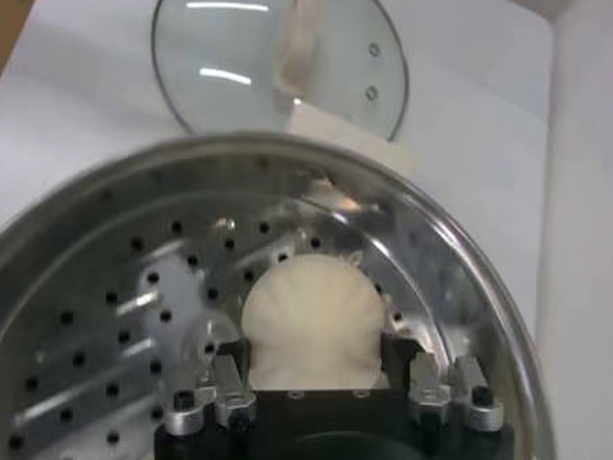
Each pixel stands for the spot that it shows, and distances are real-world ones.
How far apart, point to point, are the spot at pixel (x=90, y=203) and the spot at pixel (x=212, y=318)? Approximately 9.7 centimeters.
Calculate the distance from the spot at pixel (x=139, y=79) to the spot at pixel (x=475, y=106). Estimated: 39.0 centimeters.
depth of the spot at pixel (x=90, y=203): 20.9 centimeters, roughly.
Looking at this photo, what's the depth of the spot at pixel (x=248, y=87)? About 47.6 centimeters.
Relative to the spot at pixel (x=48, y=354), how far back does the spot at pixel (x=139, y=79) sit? 21.3 centimeters farther.
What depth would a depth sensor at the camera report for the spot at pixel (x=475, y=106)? Looks like 56.4 centimeters.
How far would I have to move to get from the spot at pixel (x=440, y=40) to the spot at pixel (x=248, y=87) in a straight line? Best guess: 26.2 centimeters.
